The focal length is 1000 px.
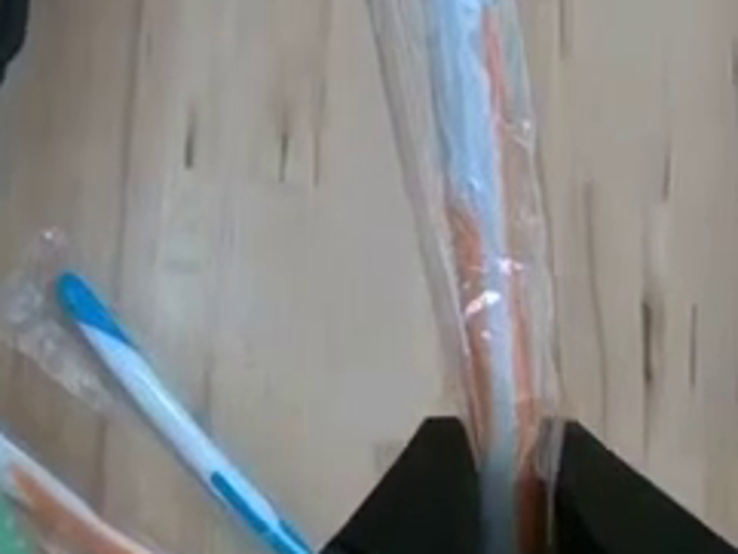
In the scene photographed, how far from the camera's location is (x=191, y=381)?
0.262 metres

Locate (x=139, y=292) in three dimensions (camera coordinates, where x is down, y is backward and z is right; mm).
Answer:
(4, -258, -59)

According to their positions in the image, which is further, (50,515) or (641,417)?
(641,417)

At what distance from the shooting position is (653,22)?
346 millimetres

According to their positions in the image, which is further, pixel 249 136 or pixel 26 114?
pixel 249 136

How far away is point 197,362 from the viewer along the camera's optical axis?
264mm

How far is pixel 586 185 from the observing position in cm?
32.7

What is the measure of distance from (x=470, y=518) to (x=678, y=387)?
277 millimetres

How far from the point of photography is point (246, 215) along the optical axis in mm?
273

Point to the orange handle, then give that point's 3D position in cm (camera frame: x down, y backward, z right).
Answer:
(497, 399), at (1.2, -9.7, 1.3)

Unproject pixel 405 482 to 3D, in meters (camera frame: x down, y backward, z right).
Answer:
(0.018, -0.087, 0.003)

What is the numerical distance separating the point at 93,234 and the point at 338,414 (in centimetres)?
8.3

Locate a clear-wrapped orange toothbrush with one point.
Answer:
(439, 74)

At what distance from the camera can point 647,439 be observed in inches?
13.01

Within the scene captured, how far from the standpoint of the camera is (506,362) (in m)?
0.098

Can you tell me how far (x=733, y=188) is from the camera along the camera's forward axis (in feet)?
1.175

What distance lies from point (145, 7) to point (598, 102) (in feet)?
0.500

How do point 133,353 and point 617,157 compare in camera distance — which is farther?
point 617,157

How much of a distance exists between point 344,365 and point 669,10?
7.04 inches
